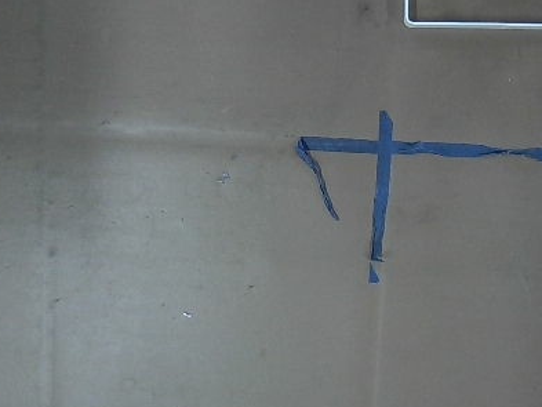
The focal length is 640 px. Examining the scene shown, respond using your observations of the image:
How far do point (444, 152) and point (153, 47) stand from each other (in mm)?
225

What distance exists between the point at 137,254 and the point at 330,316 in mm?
152

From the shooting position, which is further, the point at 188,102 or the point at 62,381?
the point at 62,381

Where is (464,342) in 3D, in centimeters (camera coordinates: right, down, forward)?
(14.5, 10.5, 47.4)

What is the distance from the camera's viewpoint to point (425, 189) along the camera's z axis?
0.464m

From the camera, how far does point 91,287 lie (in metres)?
0.501

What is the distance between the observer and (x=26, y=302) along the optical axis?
508mm

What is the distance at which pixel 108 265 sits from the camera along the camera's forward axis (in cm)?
49.7

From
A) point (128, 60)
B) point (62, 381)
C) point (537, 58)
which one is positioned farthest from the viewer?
point (62, 381)

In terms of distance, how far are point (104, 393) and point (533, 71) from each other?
40.3cm

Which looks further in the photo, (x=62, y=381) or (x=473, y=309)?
(x=62, y=381)

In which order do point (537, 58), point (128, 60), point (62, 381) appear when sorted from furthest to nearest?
point (62, 381), point (128, 60), point (537, 58)

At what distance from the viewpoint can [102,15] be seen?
477 mm

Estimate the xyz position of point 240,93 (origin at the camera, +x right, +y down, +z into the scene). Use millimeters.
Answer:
(-22, -81, 472)

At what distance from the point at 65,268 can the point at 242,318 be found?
138 millimetres

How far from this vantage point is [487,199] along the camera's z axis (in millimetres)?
460

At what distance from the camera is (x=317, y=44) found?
18.17 inches

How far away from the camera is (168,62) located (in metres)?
0.475

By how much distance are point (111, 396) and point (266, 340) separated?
0.422 ft

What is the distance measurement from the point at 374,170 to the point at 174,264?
0.165 m

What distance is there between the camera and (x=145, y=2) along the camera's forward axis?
1.549ft

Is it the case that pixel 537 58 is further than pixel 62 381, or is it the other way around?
pixel 62 381

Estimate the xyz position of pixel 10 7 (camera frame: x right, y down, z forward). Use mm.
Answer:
(-188, -142, 483)
